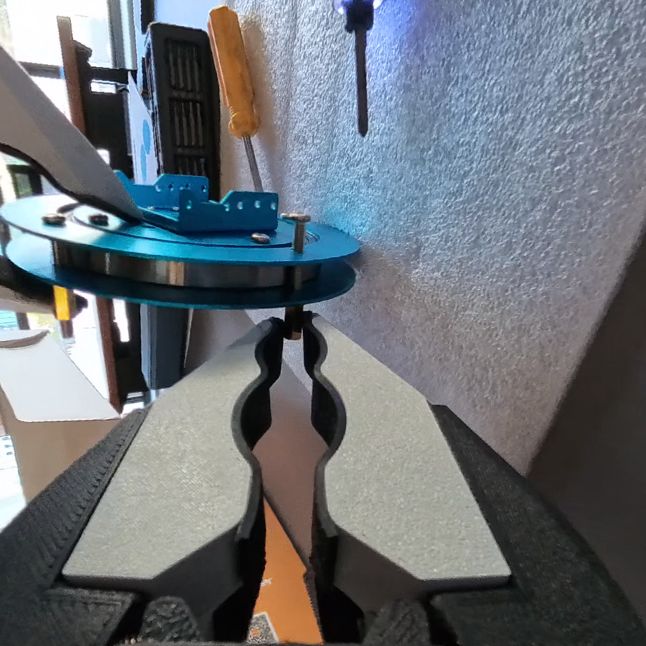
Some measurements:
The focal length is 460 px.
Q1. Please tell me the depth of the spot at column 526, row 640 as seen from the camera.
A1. 6cm.

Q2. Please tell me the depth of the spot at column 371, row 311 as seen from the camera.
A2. 18cm.

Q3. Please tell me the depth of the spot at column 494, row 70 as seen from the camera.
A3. 12cm.

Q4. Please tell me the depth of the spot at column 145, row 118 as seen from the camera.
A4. 52cm.

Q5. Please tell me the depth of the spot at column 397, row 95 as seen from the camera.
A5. 16cm.

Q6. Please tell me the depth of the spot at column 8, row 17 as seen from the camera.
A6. 274cm.

